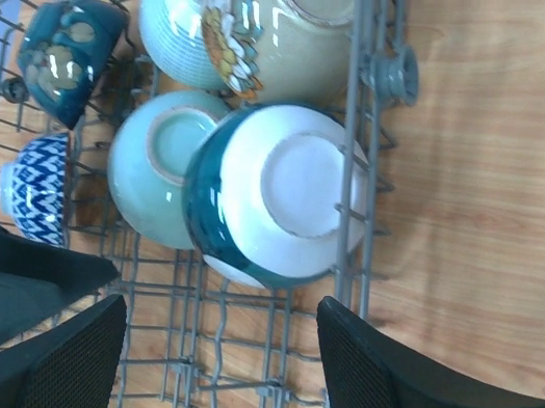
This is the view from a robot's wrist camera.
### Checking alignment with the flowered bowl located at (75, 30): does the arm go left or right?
left

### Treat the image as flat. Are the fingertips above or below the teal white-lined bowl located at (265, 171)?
Below

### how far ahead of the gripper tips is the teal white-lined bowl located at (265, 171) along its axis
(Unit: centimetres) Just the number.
9.3

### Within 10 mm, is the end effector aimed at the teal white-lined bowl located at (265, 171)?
Nope

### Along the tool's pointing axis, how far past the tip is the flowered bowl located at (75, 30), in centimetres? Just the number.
29.4

